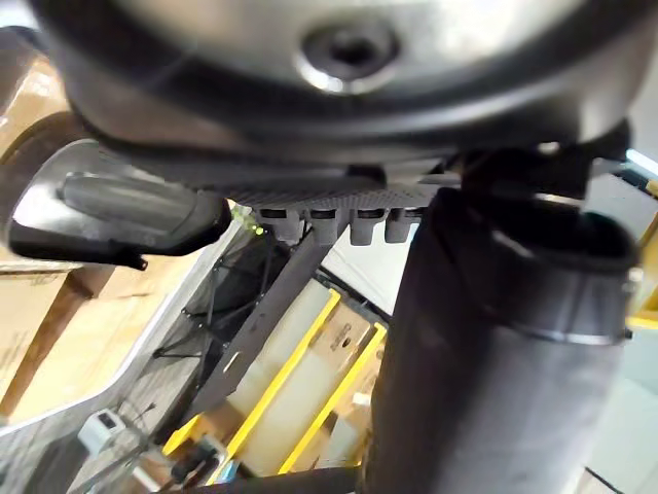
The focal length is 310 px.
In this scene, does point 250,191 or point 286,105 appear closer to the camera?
point 286,105

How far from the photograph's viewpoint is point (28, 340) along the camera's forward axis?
409 mm

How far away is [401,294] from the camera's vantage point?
70 mm

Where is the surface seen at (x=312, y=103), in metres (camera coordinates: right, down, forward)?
(-0.005, -0.024, 0.046)

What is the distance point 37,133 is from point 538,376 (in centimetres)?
36.3

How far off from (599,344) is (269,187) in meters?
0.065

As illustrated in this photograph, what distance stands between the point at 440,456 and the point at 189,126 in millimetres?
76

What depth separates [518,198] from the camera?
2.11 inches

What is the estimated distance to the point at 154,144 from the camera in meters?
0.051

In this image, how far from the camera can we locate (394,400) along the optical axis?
0.232ft

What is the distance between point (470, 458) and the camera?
2.37 inches

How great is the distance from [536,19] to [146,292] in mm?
629

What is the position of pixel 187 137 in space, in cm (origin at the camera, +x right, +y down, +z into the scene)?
(-2.5, -2.1, 5.0)

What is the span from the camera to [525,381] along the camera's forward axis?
5.1 cm

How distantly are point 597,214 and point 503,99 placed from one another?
0.027 m

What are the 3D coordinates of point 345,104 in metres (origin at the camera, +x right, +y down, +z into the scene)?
(0.000, -0.024, 0.046)

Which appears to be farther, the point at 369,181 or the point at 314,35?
the point at 369,181

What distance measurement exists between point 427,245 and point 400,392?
3.3 cm

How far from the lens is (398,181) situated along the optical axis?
0.213 feet

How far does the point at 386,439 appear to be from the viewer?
0.075 metres

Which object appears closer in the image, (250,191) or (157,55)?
(157,55)
